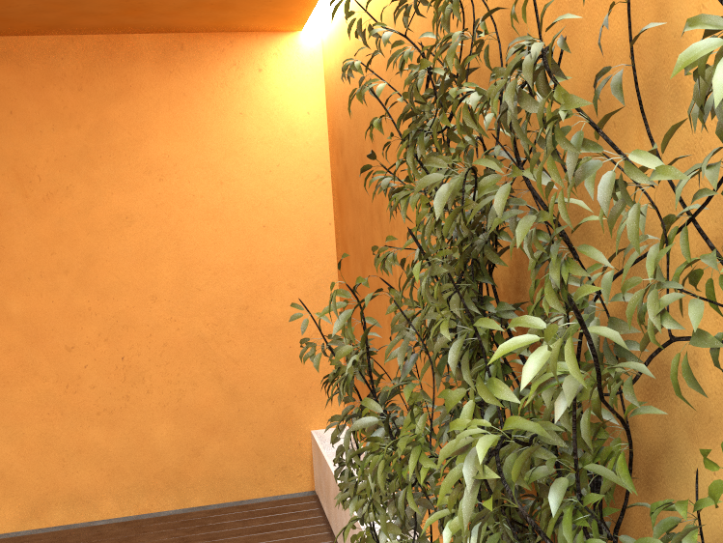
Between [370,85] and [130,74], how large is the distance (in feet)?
9.65

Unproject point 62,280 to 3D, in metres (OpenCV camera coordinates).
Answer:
(-1.83, 0.05, 5.34)

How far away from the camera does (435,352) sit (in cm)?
151

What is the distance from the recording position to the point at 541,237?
1.64m

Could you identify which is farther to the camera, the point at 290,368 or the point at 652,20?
the point at 290,368

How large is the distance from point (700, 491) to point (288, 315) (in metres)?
4.19

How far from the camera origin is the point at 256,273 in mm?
5553

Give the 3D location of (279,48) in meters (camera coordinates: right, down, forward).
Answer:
(-0.52, -1.43, 5.48)

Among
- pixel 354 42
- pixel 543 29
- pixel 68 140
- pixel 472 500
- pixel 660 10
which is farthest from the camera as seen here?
pixel 68 140

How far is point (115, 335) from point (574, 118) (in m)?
4.08

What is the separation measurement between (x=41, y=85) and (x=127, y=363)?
177 centimetres

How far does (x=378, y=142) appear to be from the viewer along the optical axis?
4066mm

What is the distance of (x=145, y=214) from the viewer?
540cm

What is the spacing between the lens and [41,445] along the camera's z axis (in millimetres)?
5377

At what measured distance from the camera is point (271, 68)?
5.49 metres

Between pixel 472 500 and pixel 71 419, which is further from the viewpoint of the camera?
pixel 71 419

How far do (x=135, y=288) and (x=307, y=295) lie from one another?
1077 millimetres

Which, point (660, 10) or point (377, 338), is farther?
point (377, 338)

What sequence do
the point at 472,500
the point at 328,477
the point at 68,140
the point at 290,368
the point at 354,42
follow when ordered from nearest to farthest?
1. the point at 472,500
2. the point at 354,42
3. the point at 328,477
4. the point at 68,140
5. the point at 290,368

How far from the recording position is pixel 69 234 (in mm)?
5328

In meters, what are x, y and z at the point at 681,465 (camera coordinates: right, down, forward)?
(0.61, 0.37, 1.62)

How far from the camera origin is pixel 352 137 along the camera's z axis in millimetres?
4723

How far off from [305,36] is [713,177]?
4668 millimetres
